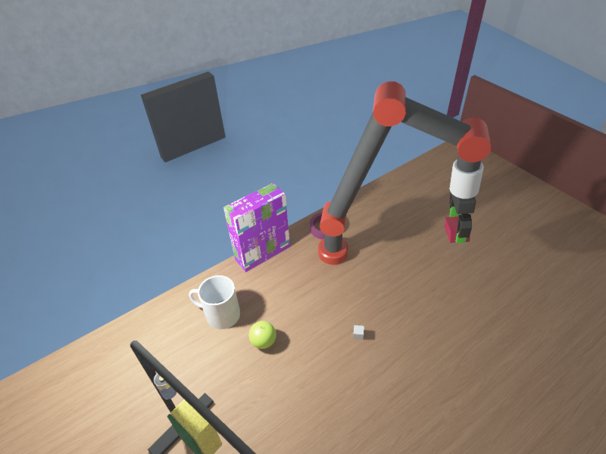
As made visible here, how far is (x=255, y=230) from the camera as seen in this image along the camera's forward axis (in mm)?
1209

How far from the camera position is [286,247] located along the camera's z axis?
134.1 centimetres

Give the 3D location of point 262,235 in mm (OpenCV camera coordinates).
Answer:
(-111, 24, 1239)

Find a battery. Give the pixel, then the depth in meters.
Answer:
(164,387), 0.723 meters

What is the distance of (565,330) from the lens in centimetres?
112.3

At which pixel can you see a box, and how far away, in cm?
(258, 226), 120.7 cm

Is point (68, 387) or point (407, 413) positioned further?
point (68, 387)

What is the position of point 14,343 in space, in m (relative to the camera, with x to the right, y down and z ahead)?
(-1.414, 0.573, 2.205)

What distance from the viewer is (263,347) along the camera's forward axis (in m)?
1.09

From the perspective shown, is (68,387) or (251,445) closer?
(251,445)

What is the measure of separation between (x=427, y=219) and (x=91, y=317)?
178.3 cm

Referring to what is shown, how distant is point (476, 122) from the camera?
0.95m

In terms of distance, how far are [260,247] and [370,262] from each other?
318 mm

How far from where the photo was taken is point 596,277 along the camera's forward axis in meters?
1.23

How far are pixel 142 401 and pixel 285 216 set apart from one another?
57.8cm

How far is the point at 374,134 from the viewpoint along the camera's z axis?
3.218 ft

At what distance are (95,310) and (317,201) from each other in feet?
4.62

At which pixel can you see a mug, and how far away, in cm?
[217, 294], 119.4 cm

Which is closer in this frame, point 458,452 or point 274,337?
point 458,452

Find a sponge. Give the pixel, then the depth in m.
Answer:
(194, 430), 0.669 m

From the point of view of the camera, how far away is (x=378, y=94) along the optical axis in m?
0.94
